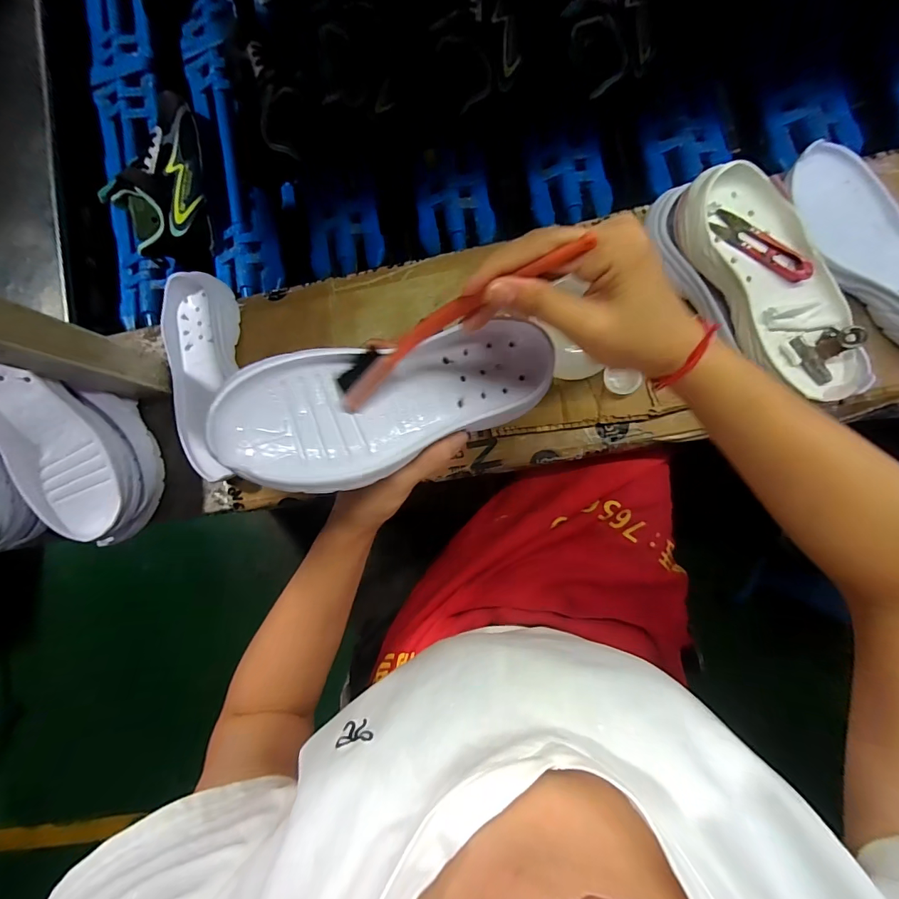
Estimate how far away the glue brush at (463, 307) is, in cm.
23.9
